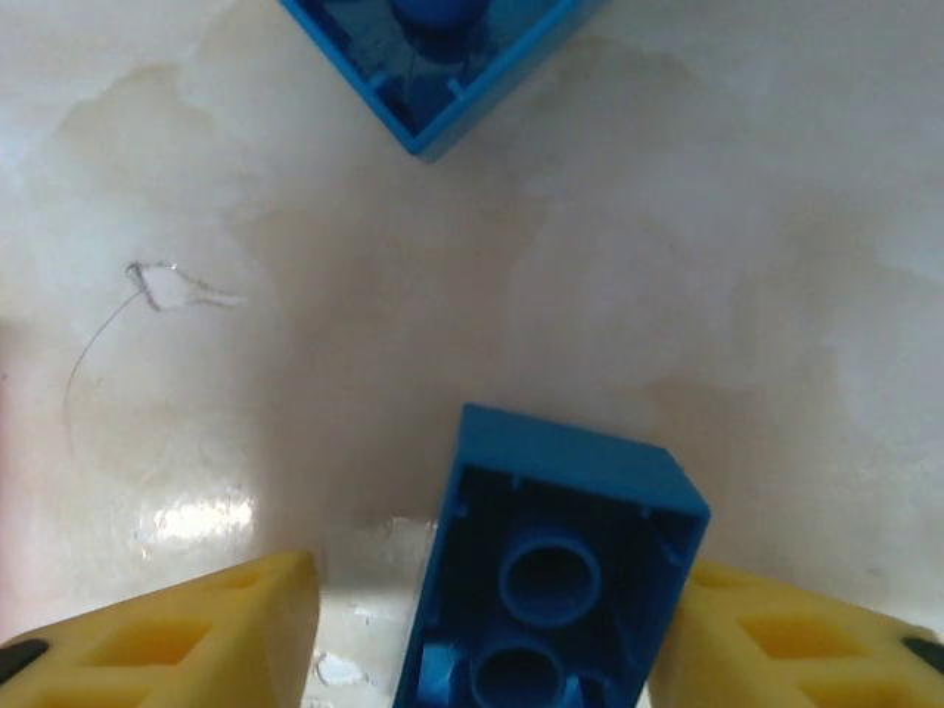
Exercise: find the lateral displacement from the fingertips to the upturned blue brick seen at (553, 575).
Right by 0.4 in.
